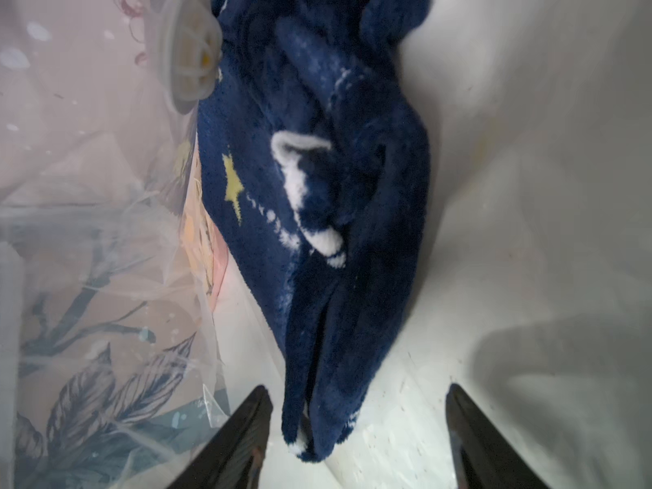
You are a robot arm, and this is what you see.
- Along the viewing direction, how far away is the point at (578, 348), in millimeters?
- Looks like 67 mm.
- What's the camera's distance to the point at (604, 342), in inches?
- The camera is 2.4 in from the point at (604, 342).
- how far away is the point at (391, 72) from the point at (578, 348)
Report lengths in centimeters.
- Roughly 10.4 cm.
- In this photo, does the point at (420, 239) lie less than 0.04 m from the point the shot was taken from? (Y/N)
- N.
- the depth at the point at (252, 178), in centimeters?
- Roughly 21.4 cm from the viewpoint.
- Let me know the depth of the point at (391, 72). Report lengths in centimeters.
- Roughly 10.3 cm from the viewpoint.
